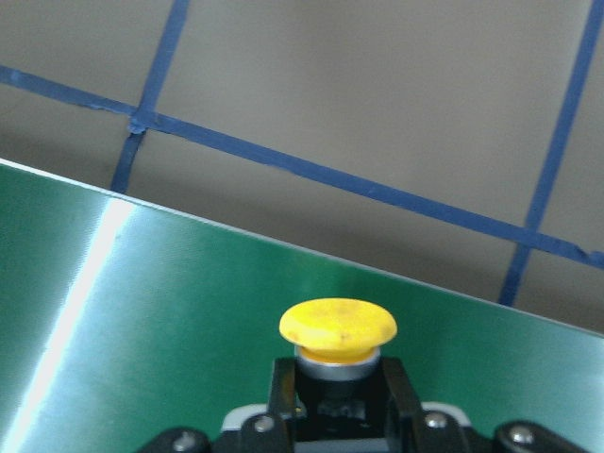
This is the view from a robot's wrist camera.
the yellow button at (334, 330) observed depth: 14.4 cm
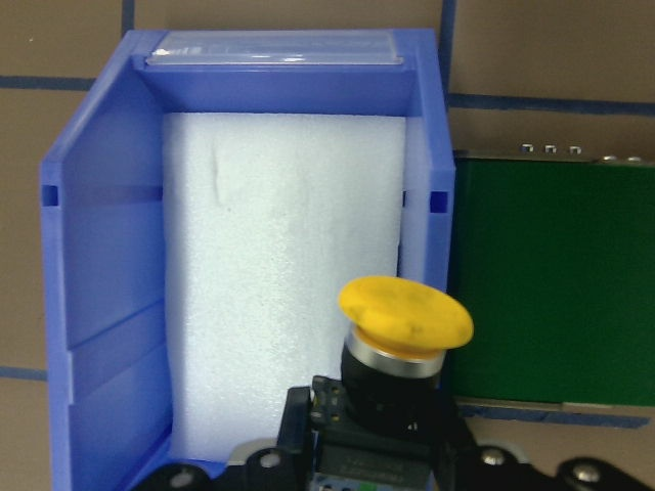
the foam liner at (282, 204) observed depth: 33.6 cm
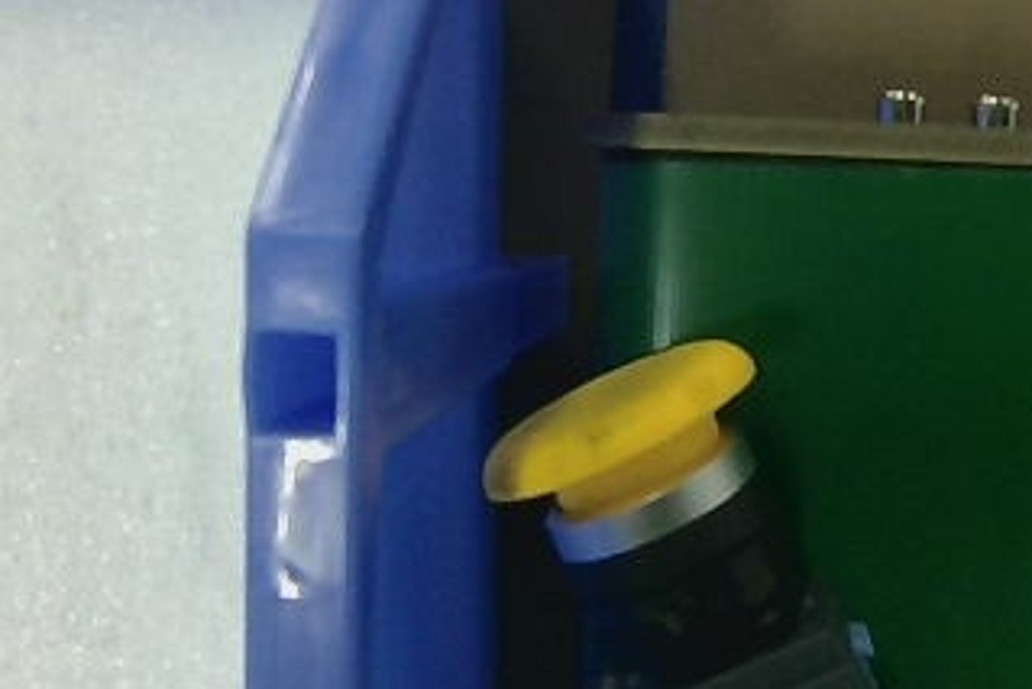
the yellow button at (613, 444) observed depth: 20.6 cm
